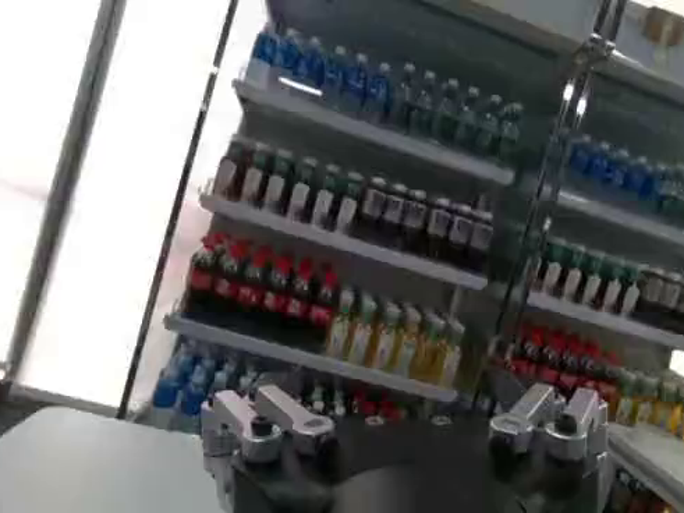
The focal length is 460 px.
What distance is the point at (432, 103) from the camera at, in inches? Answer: 55.8 in.
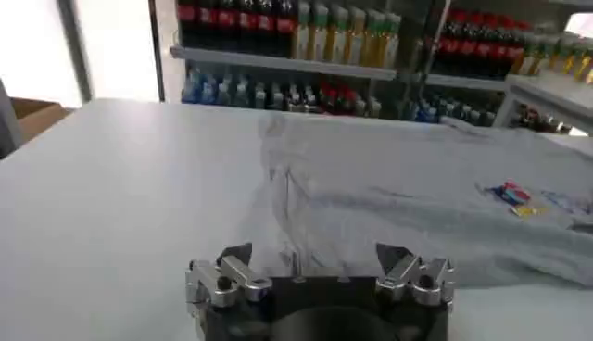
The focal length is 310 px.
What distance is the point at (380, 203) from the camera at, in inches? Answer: 12.7 in.
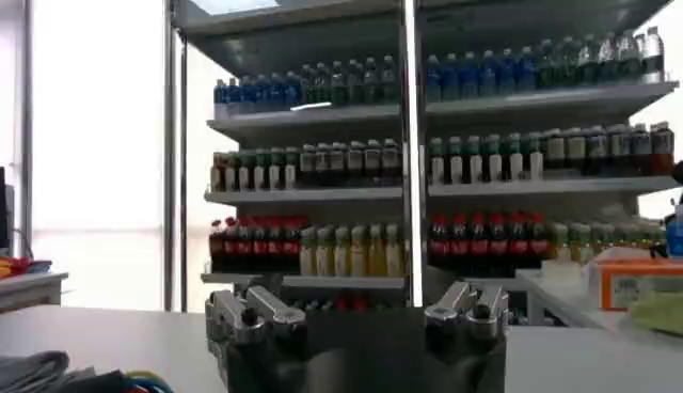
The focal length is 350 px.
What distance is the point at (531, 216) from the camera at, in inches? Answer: 54.4 in.
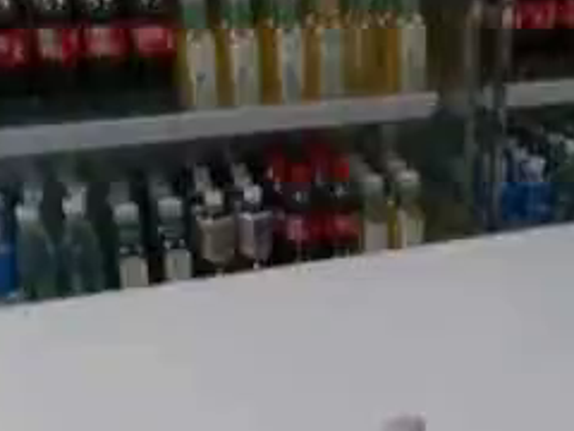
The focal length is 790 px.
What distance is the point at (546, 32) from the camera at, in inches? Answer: 56.4 in.
